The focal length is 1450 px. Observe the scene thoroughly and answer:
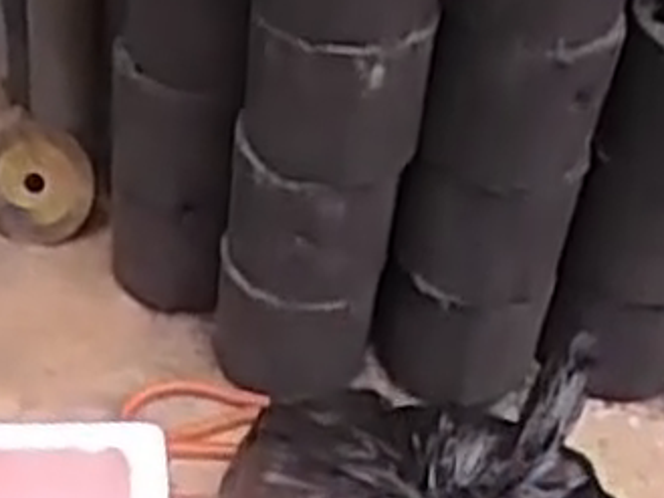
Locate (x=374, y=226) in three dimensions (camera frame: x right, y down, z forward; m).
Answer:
(0.025, -0.013, 0.887)

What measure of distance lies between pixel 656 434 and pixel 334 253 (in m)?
0.268

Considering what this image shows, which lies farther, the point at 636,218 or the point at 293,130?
the point at 636,218

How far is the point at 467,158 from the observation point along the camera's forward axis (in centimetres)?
86.3

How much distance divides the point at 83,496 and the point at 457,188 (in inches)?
11.46

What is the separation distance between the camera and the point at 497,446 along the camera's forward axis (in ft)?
2.869

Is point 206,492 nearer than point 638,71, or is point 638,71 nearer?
point 638,71

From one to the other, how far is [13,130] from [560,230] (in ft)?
1.380

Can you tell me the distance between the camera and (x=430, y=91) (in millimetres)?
832

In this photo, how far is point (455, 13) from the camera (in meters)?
0.802

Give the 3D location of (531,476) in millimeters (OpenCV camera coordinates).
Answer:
(115, 132, 860)

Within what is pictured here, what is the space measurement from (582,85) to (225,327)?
12.20 inches

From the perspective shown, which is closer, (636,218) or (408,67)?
(408,67)

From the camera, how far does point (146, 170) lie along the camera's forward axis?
95.3 cm

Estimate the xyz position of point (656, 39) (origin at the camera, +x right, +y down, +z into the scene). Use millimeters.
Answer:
(174, -113, 825)

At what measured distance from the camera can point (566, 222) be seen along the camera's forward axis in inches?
36.33

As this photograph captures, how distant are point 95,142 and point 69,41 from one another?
94 mm

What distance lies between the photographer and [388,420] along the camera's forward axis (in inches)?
34.97

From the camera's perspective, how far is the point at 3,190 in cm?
111.0

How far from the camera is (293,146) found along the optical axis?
0.840m

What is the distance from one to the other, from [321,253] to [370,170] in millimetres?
72
